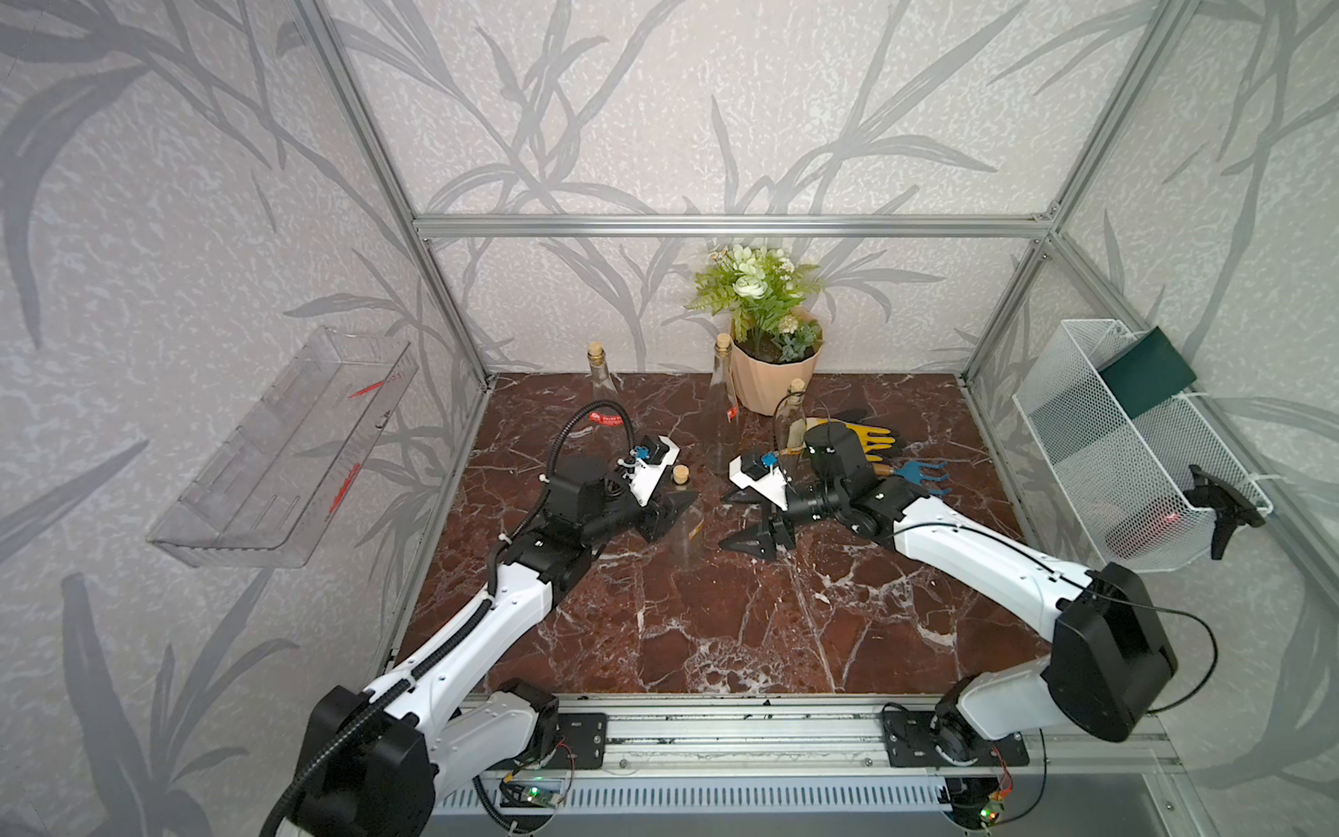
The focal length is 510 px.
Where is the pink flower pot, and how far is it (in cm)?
(761, 386), 105.7 cm
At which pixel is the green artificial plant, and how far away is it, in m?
(765, 292), 0.964 m
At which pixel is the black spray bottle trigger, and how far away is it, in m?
(1234, 508), 0.552 m
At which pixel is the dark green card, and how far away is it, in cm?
(1146, 373), 73.9 cm
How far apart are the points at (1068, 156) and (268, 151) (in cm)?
122.4
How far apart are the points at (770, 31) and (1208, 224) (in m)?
0.66
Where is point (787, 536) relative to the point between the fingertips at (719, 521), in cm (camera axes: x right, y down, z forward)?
8.8, 0.6, -6.7
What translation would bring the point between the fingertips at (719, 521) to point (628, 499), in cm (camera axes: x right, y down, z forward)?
-12.4, -4.1, -5.9
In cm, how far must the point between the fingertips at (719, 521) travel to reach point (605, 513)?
17.2
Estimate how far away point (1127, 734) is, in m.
0.42
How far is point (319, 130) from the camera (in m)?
0.76
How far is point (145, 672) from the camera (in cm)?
52.6
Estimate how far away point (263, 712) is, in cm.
66.9
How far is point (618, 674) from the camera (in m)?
0.81
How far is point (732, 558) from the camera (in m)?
0.94
